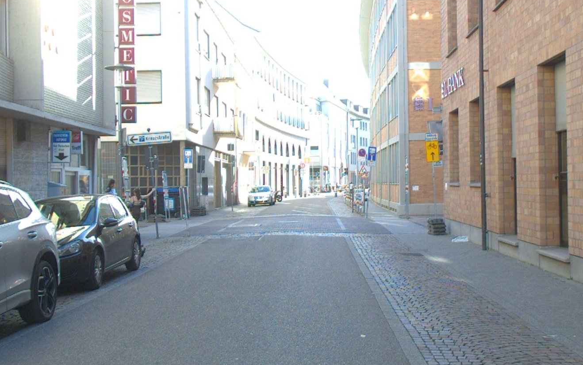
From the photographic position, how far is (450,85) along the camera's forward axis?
21.4 meters

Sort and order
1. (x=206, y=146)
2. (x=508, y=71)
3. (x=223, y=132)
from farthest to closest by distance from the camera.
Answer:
1. (x=223, y=132)
2. (x=206, y=146)
3. (x=508, y=71)

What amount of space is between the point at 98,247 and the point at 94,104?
11.1 metres

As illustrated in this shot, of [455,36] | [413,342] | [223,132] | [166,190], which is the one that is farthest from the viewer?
[223,132]

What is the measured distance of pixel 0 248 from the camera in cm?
737

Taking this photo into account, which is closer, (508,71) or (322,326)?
(322,326)

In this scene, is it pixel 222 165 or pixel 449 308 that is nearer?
pixel 449 308

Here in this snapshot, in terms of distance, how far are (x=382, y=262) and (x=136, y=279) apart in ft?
16.0

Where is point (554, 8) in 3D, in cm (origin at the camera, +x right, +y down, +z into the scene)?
(449, -283, 1205)

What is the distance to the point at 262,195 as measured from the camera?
169ft

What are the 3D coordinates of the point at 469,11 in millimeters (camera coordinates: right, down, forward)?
(4761, -4329, 18873)

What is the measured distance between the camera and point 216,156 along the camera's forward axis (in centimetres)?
4482

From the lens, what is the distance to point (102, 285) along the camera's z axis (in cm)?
1150

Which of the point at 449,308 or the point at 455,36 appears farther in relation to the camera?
the point at 455,36

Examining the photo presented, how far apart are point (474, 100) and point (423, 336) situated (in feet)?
41.3

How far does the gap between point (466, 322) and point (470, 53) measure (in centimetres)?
1195

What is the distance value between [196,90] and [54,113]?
1767 centimetres

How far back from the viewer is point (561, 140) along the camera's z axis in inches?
508

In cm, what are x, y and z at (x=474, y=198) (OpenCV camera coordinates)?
(481, 39, 1860)

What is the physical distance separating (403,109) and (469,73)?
49.6 feet

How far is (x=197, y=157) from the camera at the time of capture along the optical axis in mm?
37836

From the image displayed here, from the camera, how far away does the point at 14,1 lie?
16.6m

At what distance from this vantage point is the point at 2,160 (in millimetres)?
16105
